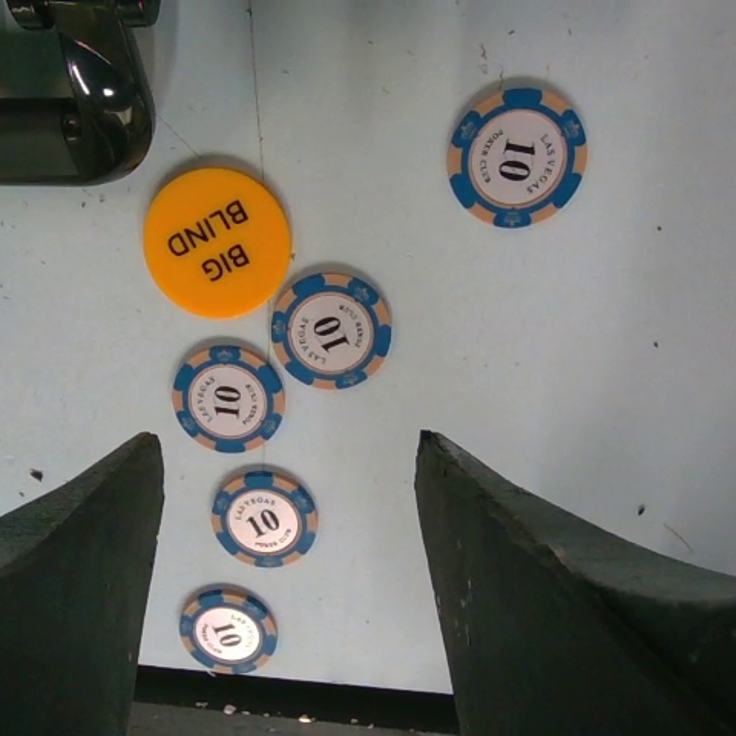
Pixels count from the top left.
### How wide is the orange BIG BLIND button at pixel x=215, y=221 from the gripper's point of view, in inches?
Roughly 1.9 in.

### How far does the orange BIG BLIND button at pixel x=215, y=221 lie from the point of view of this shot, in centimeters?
Roughly 21.1 cm from the viewpoint.

